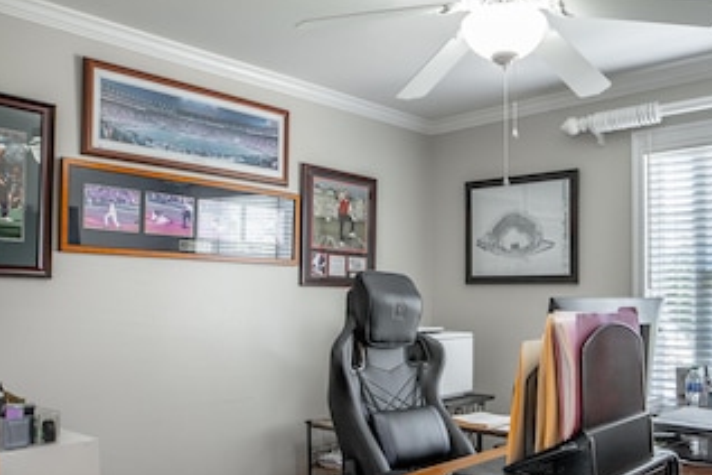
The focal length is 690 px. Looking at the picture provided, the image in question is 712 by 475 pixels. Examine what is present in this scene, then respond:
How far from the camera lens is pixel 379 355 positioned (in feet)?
8.74

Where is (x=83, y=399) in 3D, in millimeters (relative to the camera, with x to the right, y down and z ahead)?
(-1130, 693, 3028)

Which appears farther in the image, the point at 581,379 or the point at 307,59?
the point at 307,59

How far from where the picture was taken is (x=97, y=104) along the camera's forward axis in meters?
3.15

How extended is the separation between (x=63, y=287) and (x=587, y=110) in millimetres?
2831

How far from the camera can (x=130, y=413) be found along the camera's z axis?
317cm

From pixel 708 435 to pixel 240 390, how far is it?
7.65 ft

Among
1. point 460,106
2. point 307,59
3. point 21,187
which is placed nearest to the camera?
point 21,187

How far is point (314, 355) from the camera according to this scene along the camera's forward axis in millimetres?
3913

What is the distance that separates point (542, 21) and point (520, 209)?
7.09 ft

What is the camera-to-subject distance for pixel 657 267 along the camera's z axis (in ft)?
11.7

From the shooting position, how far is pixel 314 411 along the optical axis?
3903 mm

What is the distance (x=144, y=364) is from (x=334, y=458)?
1.09 meters

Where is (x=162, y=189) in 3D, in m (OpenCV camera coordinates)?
(-0.87, -0.21, 3.33)

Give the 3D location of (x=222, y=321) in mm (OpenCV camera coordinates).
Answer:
(-648, 428, 3527)

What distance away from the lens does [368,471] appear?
2383 millimetres

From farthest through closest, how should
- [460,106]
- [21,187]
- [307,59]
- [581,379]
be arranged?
1. [460,106]
2. [307,59]
3. [21,187]
4. [581,379]

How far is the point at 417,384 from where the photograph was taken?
9.04 feet

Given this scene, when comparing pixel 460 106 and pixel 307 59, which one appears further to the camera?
pixel 460 106

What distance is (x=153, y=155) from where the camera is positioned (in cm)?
331

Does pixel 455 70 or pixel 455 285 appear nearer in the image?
pixel 455 70

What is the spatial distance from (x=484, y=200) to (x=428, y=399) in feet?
6.21

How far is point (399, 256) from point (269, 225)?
40.3 inches
